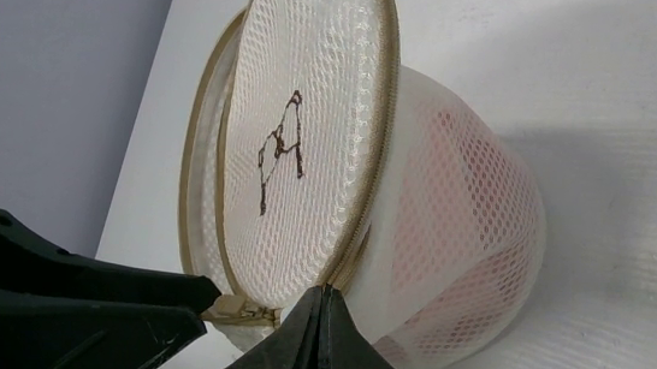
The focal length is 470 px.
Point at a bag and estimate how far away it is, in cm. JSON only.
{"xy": [337, 168], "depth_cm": 15.9}
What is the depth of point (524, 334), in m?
0.259
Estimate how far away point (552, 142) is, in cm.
27.0
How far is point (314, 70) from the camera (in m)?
0.176
